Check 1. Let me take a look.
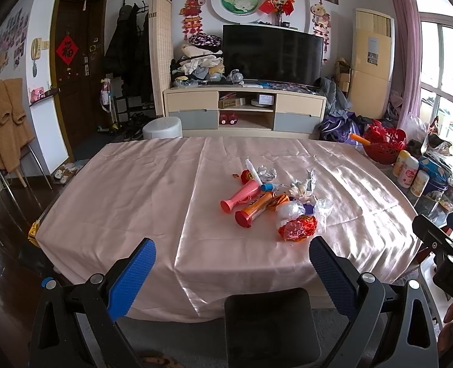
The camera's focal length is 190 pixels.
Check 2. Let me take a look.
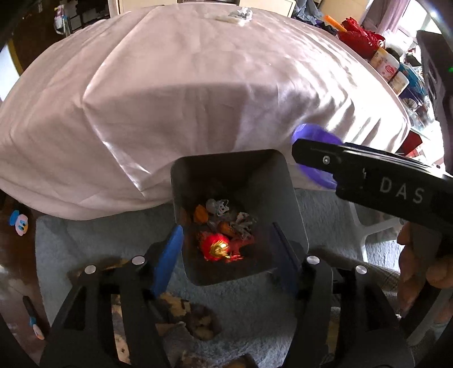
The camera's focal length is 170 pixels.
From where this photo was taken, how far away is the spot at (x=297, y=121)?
roughly 7.7 inches
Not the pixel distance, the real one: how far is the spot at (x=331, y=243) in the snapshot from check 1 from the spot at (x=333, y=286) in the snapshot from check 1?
roughly 10.5 inches
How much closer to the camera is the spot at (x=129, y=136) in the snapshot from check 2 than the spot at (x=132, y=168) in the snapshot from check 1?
13.5 inches
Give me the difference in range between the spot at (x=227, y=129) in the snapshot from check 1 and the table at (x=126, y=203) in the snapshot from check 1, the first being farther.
roughly 51.5 inches
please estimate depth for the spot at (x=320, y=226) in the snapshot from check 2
roughly 20.0 inches
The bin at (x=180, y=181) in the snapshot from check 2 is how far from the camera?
roughly 10.9 inches
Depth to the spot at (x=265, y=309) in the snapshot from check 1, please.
roughly 12.9 inches
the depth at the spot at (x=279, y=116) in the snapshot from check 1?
roughly 62.5 inches
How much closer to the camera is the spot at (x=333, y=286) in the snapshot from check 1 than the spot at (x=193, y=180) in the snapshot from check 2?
11.1 inches
